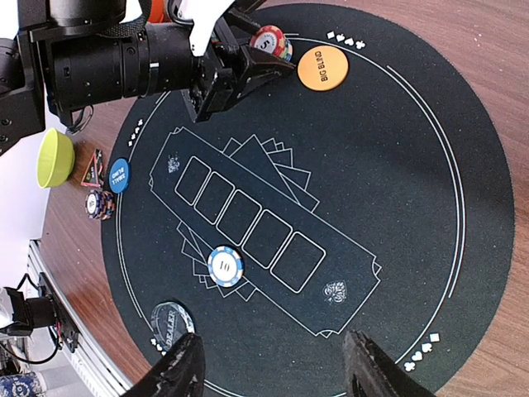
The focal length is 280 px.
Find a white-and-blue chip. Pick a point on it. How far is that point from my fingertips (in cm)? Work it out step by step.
Where the fingertips would meet: pixel (272, 347), depth ≈ 9.2 cm
White-and-blue chip: pixel (225, 260), depth ≈ 26.3 cm
Ahead = object depth - fingertip depth = 26.3 - 9.2 = 17.1 cm
Right of the fingertips ≈ -4.3 cm
Down from the fingertips ≈ 0.8 cm
Total distance = sqrt(ahead^2 + right^2 + down^2) = sqrt(17.1^2 + (-4.3)^2 + 0.8^2) = 17.7 cm
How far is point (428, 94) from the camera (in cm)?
20.0
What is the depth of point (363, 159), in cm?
22.1
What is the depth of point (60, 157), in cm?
39.0
